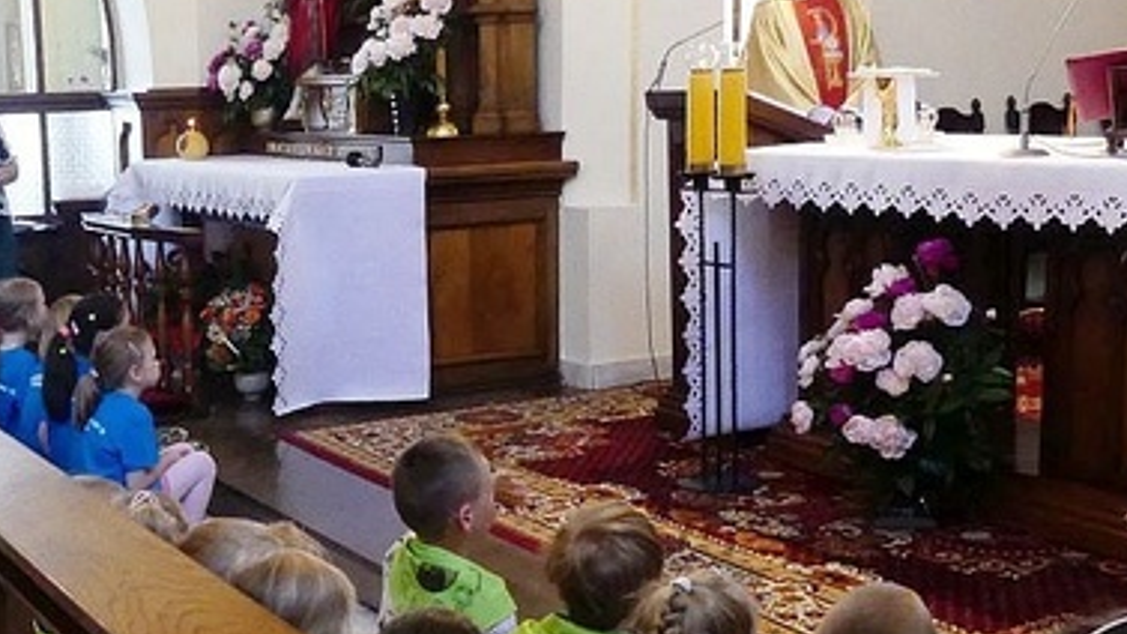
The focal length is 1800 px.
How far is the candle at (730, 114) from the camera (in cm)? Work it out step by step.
Edges: (732, 67), (732, 174)
Physical size ≈ 30.9 cm
Apparent size = 174 - 67 = 107 px
Distance = focal length * physical size / apparent size = 1800 * 30.9 / 107 = 519.8 cm
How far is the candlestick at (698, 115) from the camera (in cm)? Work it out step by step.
Edges: (700, 68), (700, 174)
Physical size ≈ 30.8 cm
Apparent size = 174 - 68 = 106 px
Distance = focal length * physical size / apparent size = 1800 * 30.8 / 106 = 523.0 cm
